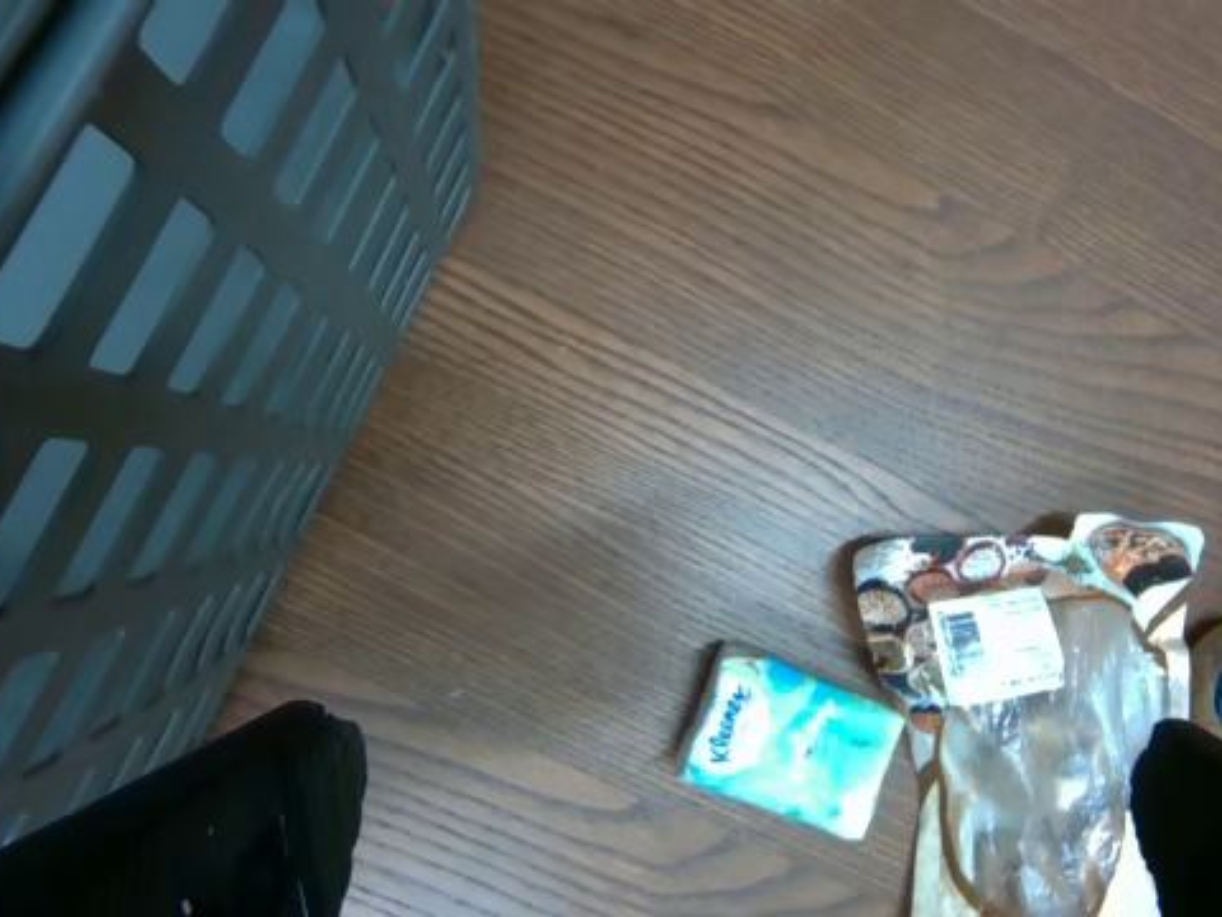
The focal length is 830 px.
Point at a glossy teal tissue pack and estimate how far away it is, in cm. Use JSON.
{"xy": [790, 739], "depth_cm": 30.9}
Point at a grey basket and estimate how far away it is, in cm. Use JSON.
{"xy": [202, 177], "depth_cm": 11.6}
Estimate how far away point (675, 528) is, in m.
0.34
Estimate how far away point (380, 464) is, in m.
0.32
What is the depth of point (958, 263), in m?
0.36
